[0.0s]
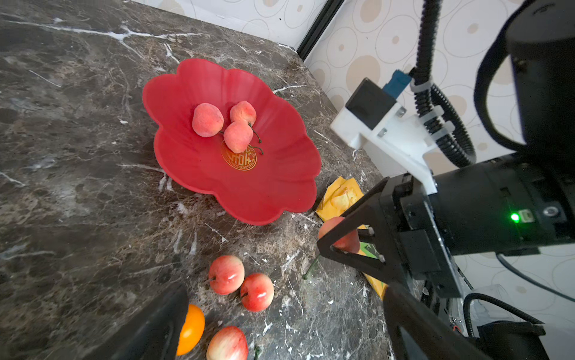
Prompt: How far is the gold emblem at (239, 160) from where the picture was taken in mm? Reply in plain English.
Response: About 313 mm.

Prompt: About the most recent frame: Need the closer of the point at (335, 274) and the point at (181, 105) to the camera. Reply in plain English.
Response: The point at (181, 105), by the look of it.

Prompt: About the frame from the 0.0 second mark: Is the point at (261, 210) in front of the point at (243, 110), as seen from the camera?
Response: yep

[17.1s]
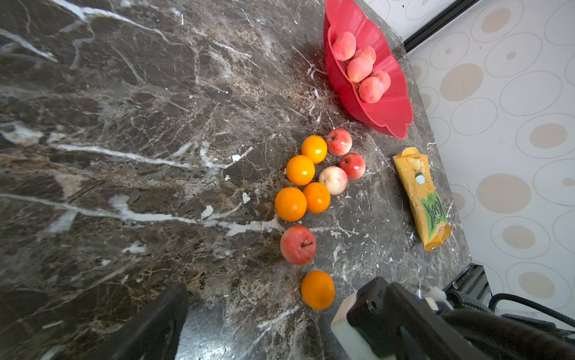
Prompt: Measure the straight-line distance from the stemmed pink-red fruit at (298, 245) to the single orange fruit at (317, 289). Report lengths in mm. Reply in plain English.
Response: That's roughly 45 mm.

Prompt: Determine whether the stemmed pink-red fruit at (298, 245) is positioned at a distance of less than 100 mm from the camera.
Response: nope

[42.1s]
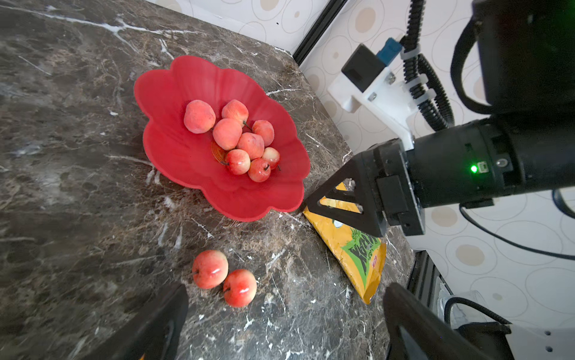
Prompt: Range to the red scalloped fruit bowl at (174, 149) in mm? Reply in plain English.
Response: It's 249 mm away.

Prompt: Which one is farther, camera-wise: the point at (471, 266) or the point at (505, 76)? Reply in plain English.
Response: The farther one is the point at (471, 266).

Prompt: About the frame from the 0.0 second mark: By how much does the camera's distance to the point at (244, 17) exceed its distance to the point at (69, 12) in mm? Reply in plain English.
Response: I'd say 240 mm.

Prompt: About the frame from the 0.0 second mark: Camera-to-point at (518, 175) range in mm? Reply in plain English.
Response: Around 119 mm.

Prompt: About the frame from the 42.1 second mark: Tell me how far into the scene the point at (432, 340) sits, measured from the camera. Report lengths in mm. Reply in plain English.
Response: The camera is 65 mm from the point at (432, 340).

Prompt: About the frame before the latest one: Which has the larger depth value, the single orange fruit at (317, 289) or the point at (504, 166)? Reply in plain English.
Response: The point at (504, 166), I'd say.

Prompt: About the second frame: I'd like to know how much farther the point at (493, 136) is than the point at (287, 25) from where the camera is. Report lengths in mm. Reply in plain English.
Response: That's about 265 mm.

